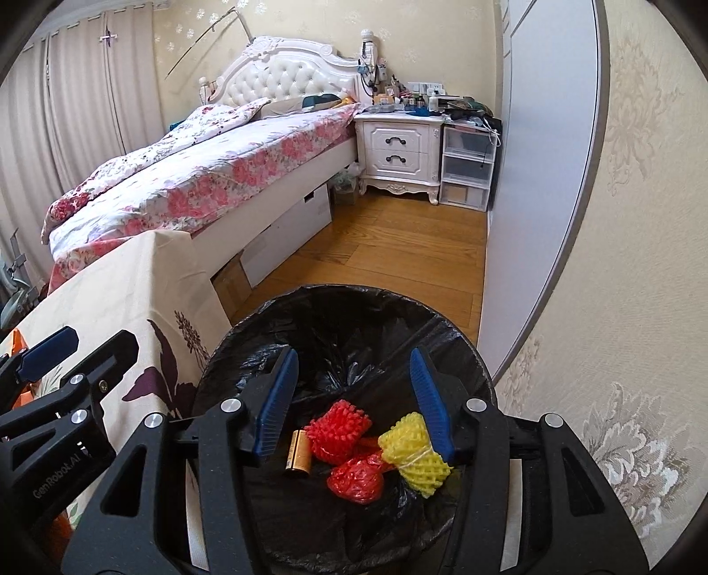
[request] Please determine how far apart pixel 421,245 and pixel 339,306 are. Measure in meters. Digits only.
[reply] 1.110
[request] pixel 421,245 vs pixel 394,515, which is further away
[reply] pixel 421,245
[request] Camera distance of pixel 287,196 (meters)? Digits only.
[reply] 1.150
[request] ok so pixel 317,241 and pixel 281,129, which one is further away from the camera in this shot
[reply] pixel 317,241
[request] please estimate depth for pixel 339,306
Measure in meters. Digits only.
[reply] 0.306
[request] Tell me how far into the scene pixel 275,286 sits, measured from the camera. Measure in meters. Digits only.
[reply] 1.183
